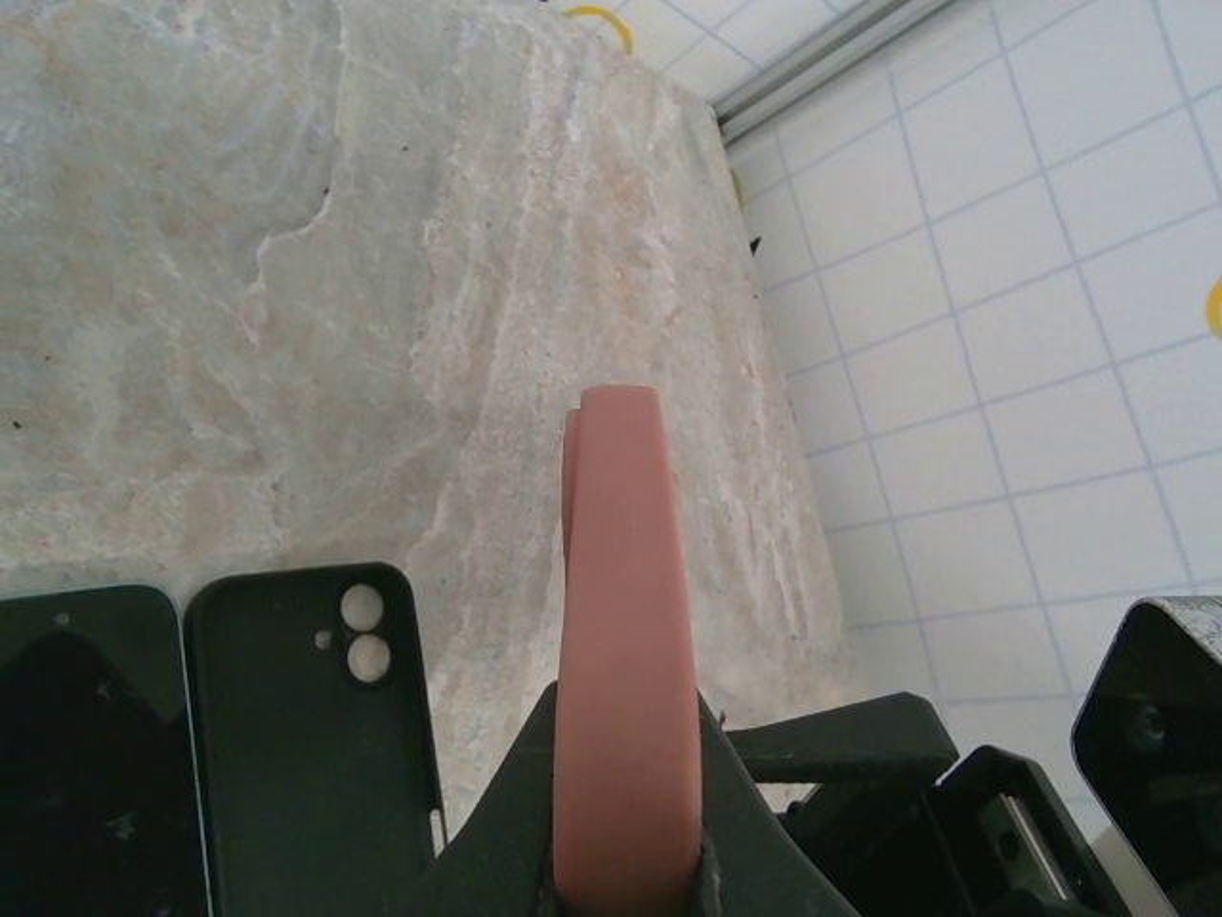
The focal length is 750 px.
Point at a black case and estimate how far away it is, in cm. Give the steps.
Location: (316, 759)
Edge pixels: (199, 758), (431, 734)
Apparent size = √((431 − 199)² + (758 − 734)²) = 233 px
Actual size ≈ 7.7 cm
Distance from the camera = focal length × actual size / apparent size = 750 × 7.7 / 233 = 24.8 cm
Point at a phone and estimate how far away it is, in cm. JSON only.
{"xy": [100, 810], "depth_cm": 18.9}
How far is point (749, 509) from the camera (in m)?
0.479
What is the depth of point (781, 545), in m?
0.499
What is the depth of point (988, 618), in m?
0.544
